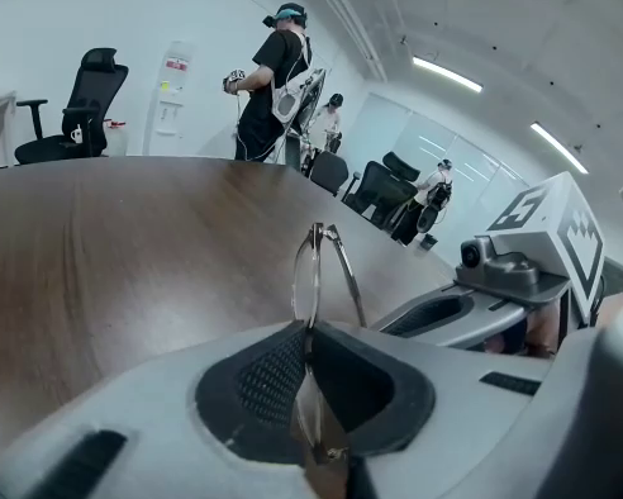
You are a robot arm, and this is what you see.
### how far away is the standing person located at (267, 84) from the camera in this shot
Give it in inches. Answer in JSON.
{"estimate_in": 30.9}

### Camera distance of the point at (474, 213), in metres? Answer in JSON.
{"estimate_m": 2.912}

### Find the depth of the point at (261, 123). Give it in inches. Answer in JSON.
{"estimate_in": 35.8}

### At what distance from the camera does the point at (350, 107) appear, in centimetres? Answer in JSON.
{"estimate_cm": 338.6}

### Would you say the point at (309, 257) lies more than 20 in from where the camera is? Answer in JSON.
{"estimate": false}

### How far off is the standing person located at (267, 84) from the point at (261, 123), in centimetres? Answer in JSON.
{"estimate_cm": 22.1}

